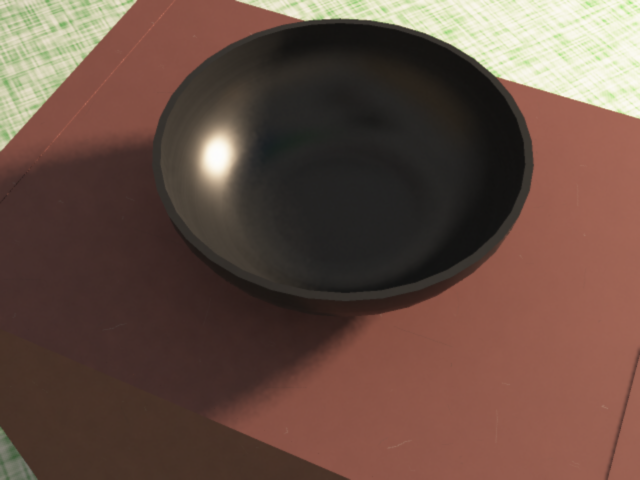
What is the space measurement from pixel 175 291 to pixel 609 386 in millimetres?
161

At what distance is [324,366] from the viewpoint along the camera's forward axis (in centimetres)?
30.7

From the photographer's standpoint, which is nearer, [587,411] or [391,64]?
[587,411]

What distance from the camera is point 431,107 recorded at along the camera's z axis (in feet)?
1.17

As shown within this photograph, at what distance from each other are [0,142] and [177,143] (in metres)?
0.70

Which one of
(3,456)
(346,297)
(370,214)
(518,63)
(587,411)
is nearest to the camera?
(346,297)

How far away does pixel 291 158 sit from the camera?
361 mm

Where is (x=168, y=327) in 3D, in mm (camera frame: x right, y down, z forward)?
(-56, 32, 317)

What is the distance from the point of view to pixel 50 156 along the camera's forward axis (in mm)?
367

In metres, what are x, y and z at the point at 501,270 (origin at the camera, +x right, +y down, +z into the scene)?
(0.070, 0.012, 0.332)

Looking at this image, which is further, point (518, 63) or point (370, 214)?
point (518, 63)

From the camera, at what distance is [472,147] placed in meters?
0.34

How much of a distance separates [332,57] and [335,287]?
10.3 centimetres

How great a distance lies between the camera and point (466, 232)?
1.068 ft

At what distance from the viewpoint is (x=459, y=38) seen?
1.06 metres

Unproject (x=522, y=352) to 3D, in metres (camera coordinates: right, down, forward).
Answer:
(0.073, 0.041, 0.310)

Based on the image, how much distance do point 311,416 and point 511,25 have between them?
0.88 m

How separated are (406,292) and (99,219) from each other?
13.9cm

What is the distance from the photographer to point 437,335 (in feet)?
1.03

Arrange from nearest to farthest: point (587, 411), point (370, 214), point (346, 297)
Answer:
point (346, 297)
point (587, 411)
point (370, 214)

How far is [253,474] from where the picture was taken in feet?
1.05

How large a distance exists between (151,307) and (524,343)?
13.8cm

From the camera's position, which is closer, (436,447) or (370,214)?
(436,447)
